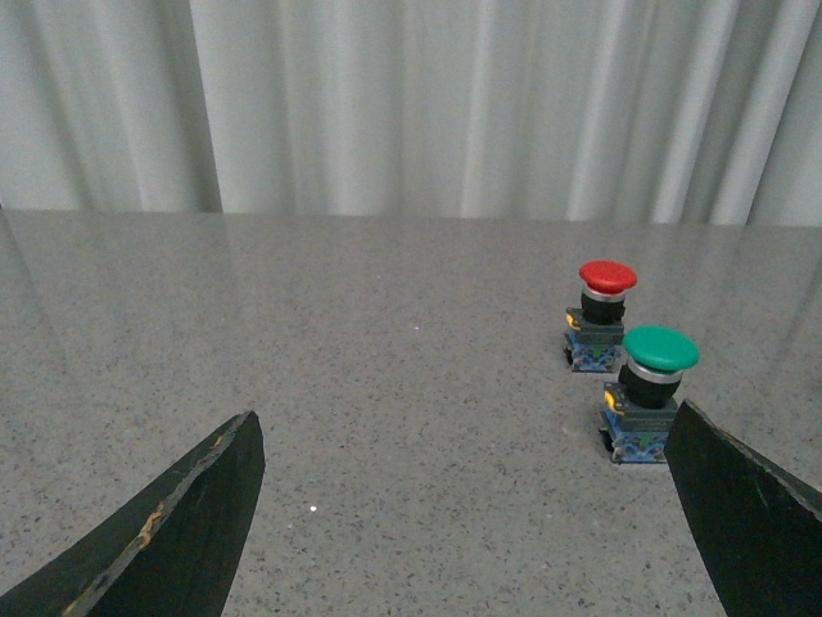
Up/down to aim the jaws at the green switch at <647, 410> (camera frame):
down
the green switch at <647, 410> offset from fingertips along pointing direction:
13.6cm
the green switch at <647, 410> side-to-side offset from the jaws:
right: 12.0cm
